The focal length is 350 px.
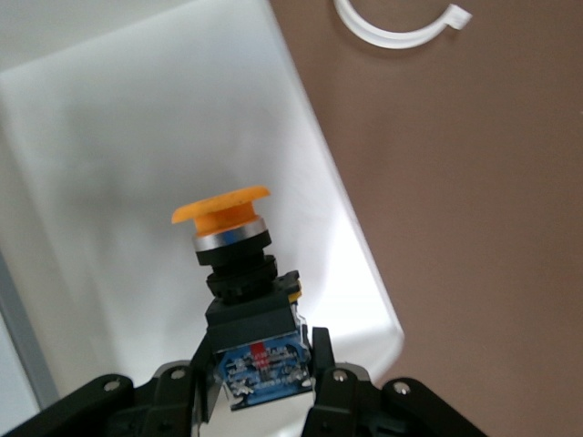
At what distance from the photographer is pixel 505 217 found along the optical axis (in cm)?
44.8

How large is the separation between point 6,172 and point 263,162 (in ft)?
0.541

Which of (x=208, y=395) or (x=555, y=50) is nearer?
(x=208, y=395)

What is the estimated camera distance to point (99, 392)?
0.344ft

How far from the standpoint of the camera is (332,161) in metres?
0.444

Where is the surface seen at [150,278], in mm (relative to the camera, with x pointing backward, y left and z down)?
(-228, 93, 38)

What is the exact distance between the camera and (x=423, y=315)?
44.5 centimetres

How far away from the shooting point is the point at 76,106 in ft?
0.742

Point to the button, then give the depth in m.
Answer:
(223, 212), 0.135 m

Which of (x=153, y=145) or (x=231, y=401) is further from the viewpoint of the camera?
(x=153, y=145)

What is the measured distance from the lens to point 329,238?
23.2cm

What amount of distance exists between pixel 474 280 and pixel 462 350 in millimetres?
91

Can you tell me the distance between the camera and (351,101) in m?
0.445

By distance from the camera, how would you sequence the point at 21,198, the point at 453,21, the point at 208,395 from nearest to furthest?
the point at 208,395 < the point at 21,198 < the point at 453,21

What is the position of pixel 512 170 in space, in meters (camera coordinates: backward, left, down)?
(-0.449, -0.281, -0.063)

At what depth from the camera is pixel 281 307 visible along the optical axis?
13.0 centimetres

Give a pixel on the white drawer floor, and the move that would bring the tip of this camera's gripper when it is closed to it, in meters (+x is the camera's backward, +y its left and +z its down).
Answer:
(119, 137), offset (-0.064, 0.102, -0.114)

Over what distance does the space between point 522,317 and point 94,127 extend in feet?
1.681

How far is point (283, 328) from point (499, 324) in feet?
1.397
